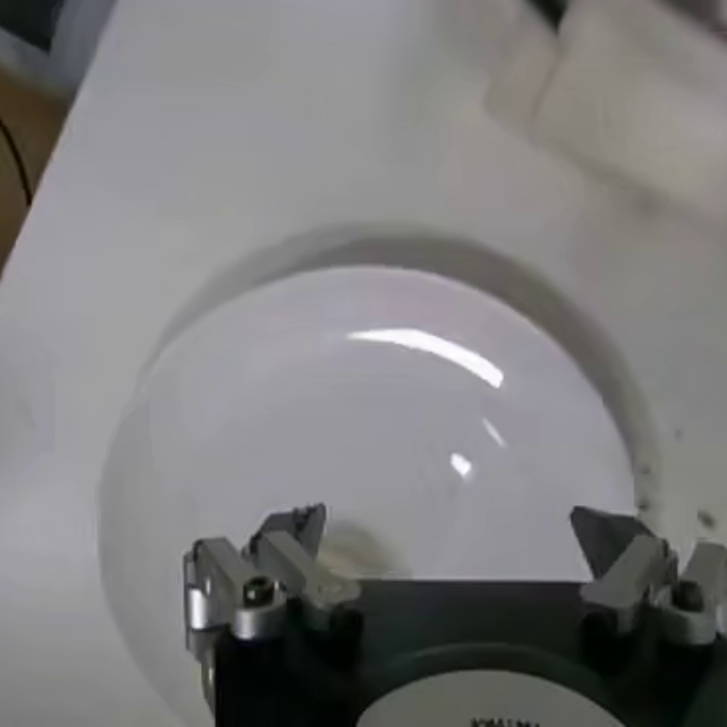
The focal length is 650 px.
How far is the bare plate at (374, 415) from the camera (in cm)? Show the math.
Real span ≈ 28.8 cm
Edge pixels: (101, 482), (602, 399)
Span in pixels = √((602 - 101)² + (482 - 399)²) = 508 px
Distance from the camera = focal length × real span / span in pixels = 650 × 28.8 / 508 = 36.9 cm
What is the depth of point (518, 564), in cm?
39.7
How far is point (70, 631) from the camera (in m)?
0.410
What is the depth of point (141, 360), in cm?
38.6
